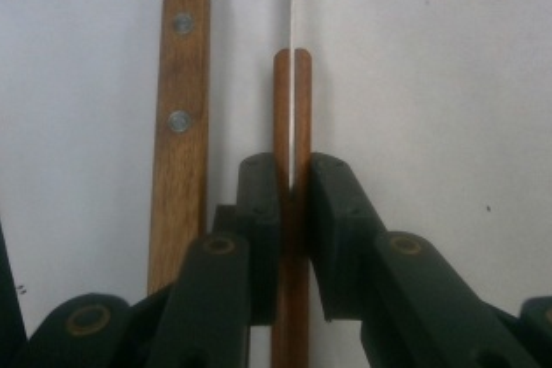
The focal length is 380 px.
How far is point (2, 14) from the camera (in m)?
0.120
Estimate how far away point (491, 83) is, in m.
0.113
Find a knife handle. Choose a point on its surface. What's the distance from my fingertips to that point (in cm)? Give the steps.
Where the fingertips would meet: pixel (287, 180), depth ≈ 11.2 cm
Knife handle: pixel (181, 123), depth ≈ 10.4 cm
Forward = object depth − fingertip depth = 10.4 − 11.2 = -0.8 cm
Right of the fingertips ≈ -2.9 cm
Down from the fingertips ≈ -1.6 cm
Distance = √(forward² + right² + down²) = √((-0.8)² + (-2.9)² + (-1.6)²) = 3.4 cm
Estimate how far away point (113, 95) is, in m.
0.117
